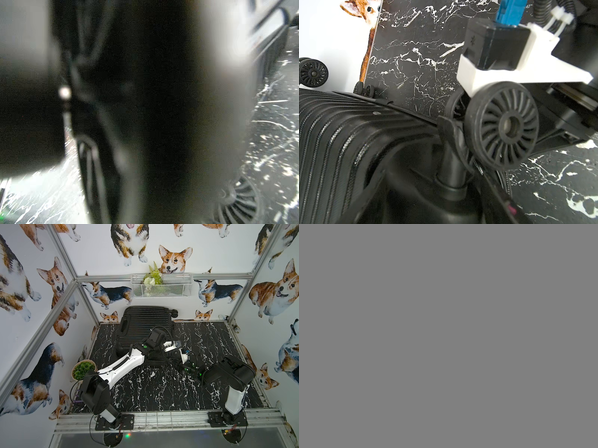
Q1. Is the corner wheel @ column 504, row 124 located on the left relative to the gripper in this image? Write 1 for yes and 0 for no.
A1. 0

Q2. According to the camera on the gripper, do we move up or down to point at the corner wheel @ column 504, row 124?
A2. Go up.

